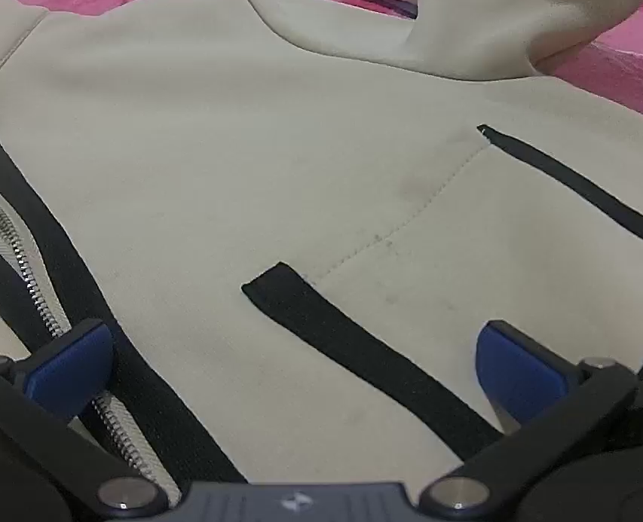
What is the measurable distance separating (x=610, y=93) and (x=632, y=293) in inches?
7.28

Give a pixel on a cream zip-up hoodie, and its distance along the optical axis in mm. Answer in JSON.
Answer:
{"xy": [213, 150], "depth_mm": 213}

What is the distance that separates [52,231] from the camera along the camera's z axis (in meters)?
0.18

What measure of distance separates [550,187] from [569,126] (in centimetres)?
5.4

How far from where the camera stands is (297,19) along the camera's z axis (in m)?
0.30

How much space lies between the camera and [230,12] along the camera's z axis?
0.975 feet

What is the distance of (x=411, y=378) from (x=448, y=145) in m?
0.10

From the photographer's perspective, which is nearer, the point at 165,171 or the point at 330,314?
the point at 330,314

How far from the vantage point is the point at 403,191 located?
0.19 m

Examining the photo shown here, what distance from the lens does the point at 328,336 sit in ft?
0.48

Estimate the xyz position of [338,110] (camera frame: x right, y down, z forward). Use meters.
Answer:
(0.007, -0.063, 0.230)

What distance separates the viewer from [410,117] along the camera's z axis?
222mm

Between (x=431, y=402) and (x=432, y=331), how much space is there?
22mm

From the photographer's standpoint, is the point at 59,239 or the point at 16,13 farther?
the point at 16,13

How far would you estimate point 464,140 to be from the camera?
0.682 ft

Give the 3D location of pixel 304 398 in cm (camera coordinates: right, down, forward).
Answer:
(-0.4, 3.3, 13.3)

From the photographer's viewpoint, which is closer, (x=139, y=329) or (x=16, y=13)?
(x=139, y=329)

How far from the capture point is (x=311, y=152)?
20.9cm
